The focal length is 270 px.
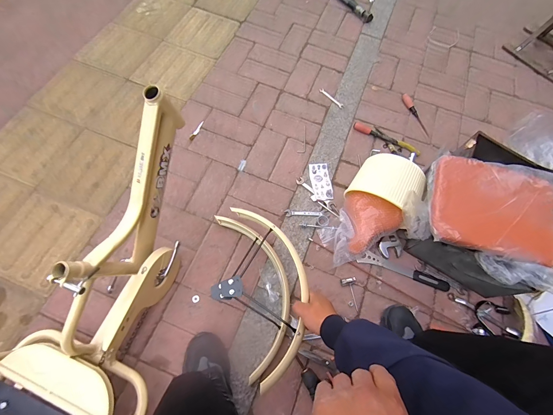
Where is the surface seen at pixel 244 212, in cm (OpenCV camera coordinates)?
(-8.8, 1.3, 74.6)

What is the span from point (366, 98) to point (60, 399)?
123.3cm

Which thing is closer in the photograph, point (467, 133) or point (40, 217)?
point (40, 217)

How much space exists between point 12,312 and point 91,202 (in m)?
0.33

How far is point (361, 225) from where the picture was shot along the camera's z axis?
78.8cm

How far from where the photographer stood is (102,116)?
90.6cm

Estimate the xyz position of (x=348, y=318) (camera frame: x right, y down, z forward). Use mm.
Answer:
(201, 307, 754)

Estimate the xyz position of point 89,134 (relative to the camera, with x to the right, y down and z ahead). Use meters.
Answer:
(-0.610, -0.238, 0.884)

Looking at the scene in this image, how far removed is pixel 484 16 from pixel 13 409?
80.85 inches

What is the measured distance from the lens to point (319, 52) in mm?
1126

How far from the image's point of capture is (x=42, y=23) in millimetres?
1007

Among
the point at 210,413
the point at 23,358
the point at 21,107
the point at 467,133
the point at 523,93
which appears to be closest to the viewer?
the point at 210,413

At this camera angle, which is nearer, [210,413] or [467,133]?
[210,413]

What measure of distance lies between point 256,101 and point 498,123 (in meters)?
0.95

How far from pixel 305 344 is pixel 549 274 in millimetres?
604

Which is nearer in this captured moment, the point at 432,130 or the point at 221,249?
the point at 221,249

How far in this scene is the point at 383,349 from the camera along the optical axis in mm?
421

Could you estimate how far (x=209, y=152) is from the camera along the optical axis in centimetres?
91.1

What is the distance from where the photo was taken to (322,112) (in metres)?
1.03

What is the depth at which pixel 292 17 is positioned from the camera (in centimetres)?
116.9

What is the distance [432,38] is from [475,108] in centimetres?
37.4

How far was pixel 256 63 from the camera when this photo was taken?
1.07 metres

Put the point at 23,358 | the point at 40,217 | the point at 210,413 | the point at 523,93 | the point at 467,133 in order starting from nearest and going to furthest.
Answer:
the point at 210,413, the point at 23,358, the point at 40,217, the point at 467,133, the point at 523,93
